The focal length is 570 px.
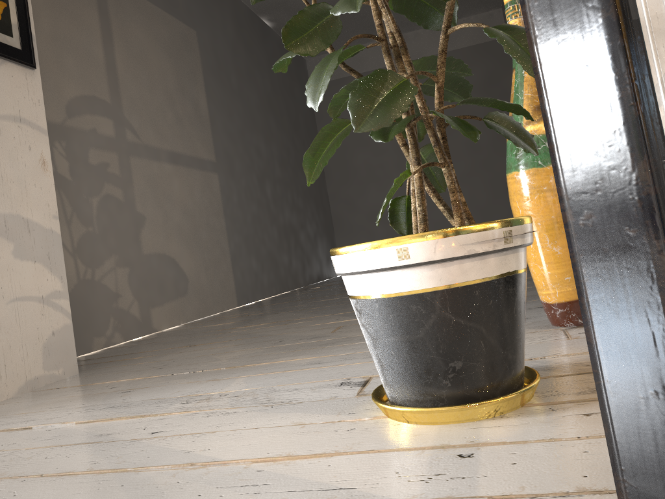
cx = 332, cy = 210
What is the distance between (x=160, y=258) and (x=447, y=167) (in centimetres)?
296

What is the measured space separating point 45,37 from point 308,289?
328cm

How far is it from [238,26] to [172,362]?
14.1 feet

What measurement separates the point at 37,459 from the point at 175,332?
2.18m

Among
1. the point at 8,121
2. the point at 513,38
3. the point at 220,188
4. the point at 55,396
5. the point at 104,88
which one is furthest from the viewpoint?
the point at 220,188

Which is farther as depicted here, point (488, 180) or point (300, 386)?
point (488, 180)

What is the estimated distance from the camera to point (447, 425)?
879mm

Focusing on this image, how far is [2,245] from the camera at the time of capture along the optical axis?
76.2 inches

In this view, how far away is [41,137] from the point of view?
2.20 m

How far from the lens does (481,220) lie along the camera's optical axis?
7225 millimetres

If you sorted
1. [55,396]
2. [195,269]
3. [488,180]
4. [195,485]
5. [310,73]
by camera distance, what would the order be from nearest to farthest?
1. [195,485]
2. [55,396]
3. [195,269]
4. [488,180]
5. [310,73]

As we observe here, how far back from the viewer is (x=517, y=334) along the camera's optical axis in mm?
925

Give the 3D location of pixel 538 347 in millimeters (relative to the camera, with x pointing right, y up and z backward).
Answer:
(467, -311, -1300)

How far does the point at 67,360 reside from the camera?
2.12 metres

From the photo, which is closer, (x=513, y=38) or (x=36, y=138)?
(x=513, y=38)

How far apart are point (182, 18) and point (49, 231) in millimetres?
2863

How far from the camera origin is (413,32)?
753 centimetres

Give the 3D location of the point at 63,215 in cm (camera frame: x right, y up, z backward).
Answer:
(-134, -3, -287)

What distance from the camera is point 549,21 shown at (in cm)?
47

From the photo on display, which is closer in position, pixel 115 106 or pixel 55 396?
pixel 55 396

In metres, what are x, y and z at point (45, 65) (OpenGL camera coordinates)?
(-1.47, 0.74, -2.93)

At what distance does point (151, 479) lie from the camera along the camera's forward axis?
0.87m

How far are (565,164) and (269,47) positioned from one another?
6.33 meters
